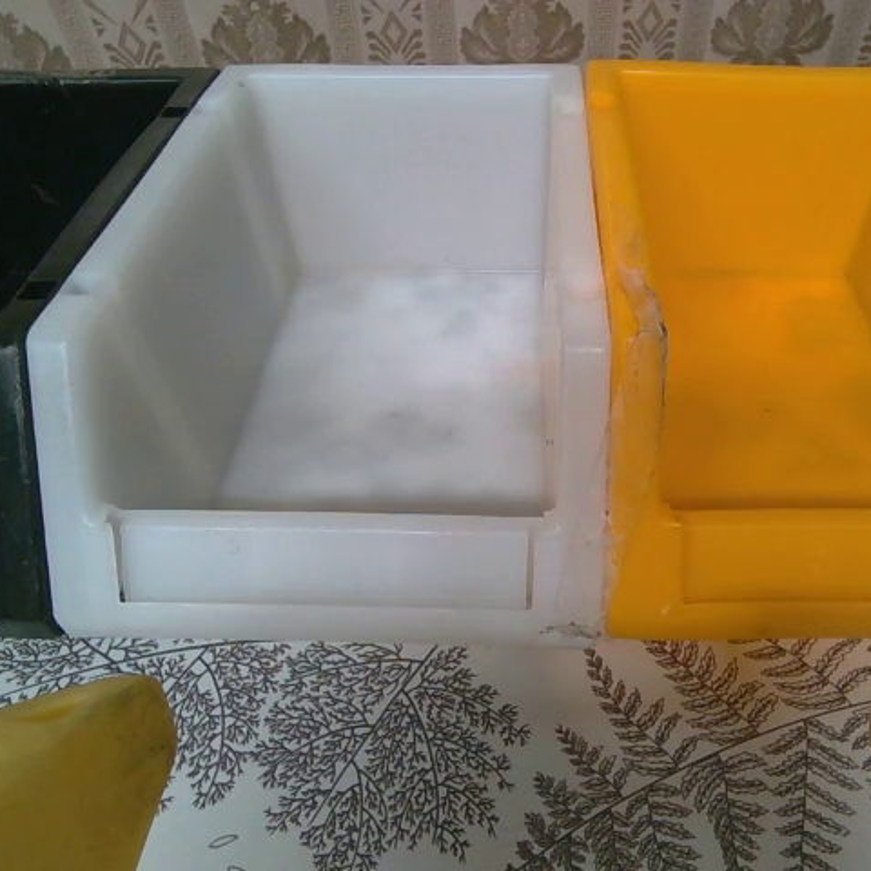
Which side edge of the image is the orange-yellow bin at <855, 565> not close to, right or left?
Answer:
left
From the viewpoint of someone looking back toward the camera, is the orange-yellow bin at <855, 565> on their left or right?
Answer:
left
